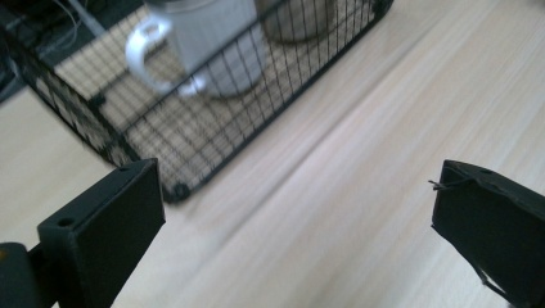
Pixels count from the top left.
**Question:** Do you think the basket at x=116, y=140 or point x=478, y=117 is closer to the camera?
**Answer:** The basket at x=116, y=140.

